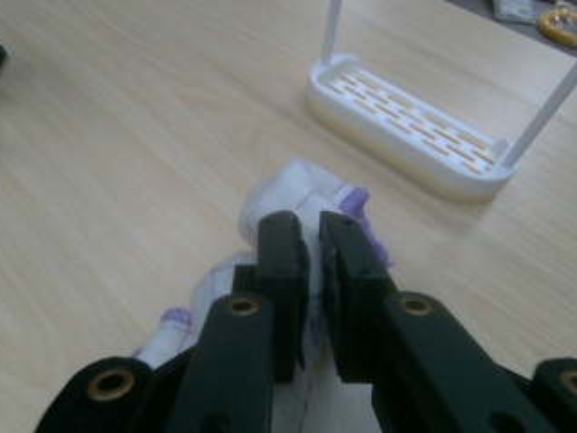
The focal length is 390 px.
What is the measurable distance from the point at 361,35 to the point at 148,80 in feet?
0.72

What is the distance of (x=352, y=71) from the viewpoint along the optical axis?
33.3 centimetres

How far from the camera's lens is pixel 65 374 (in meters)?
0.18

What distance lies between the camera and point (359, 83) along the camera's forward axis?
0.33 meters

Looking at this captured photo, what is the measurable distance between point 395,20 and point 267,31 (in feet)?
0.48

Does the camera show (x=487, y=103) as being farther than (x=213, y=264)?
Yes

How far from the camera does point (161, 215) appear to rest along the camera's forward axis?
0.24 metres

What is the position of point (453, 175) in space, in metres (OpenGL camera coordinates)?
(0.108, 0.027, -0.262)

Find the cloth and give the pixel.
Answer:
(293, 193)

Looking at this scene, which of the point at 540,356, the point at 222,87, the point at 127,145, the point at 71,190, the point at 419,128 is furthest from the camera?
the point at 222,87

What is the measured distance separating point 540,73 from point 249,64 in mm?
285

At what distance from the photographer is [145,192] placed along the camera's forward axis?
0.820 ft

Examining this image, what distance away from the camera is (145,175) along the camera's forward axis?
258 millimetres

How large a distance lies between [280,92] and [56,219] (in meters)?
0.20

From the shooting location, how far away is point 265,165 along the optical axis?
0.28 metres

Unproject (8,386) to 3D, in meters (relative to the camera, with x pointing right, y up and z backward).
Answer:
(-0.130, -0.079, -0.174)

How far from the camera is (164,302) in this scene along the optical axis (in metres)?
0.21

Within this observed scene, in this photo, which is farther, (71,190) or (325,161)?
(325,161)
